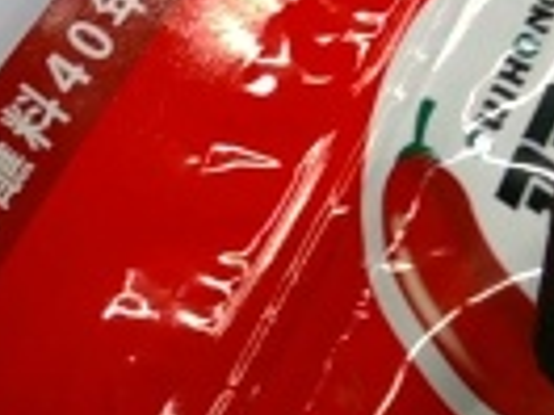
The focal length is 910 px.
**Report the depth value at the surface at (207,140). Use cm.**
The camera is separated from the surface at (207,140) by 11 centimetres.

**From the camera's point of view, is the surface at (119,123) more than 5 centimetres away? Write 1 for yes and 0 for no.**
1

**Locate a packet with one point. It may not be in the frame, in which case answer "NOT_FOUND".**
(388,274)

